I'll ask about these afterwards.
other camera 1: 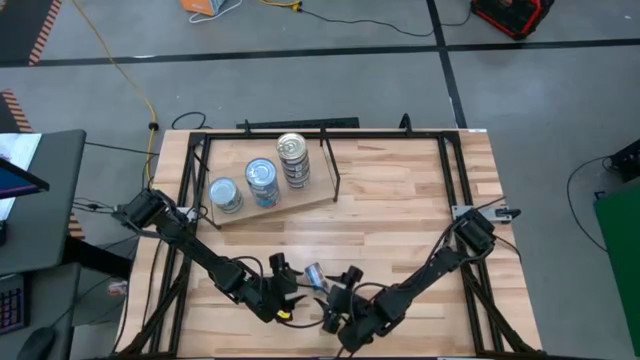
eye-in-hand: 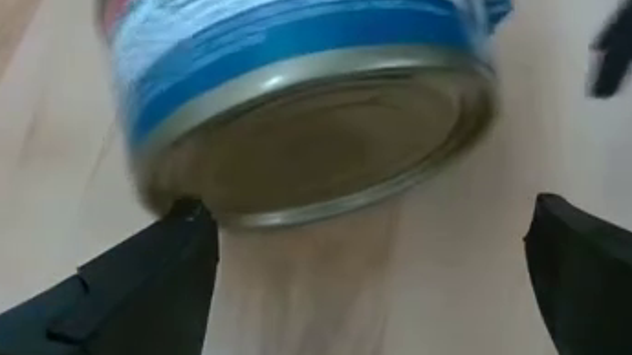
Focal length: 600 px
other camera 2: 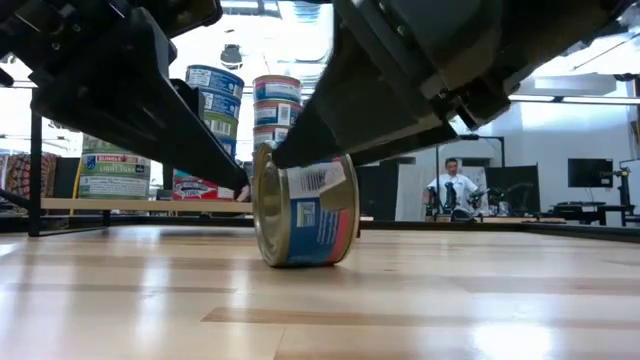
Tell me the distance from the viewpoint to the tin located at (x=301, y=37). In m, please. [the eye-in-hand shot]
0.094 meters
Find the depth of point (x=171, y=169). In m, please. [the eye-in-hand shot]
0.108 meters
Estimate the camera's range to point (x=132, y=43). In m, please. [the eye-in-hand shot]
0.107 meters
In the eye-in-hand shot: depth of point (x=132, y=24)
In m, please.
0.108 meters
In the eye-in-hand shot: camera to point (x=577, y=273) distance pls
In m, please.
0.089 meters
